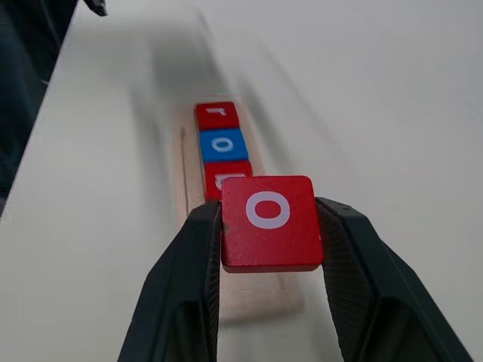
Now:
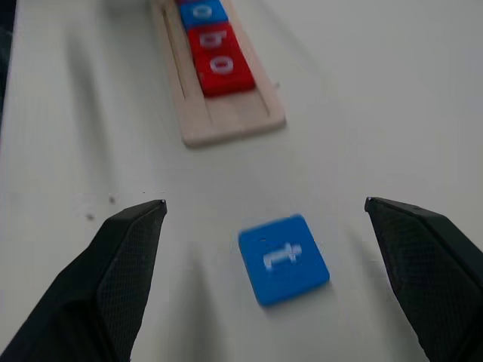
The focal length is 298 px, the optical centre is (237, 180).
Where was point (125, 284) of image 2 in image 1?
on the gripper
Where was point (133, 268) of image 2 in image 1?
on the gripper
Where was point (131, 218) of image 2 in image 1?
on the gripper
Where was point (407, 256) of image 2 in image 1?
on the gripper
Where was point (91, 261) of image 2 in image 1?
on the gripper
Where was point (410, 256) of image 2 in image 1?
on the gripper
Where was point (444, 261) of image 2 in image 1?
on the gripper
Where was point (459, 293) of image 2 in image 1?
on the gripper
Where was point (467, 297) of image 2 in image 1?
on the gripper
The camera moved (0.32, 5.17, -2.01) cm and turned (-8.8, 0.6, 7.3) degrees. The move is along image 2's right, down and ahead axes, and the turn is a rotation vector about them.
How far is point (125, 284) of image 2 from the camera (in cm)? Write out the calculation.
In image 1: it moves with the camera, so can't triangulate
Depth by eye ≈ 6.9 cm
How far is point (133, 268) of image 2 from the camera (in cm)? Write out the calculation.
In image 1: it moves with the camera, so can't triangulate
Depth by eye ≈ 7.3 cm
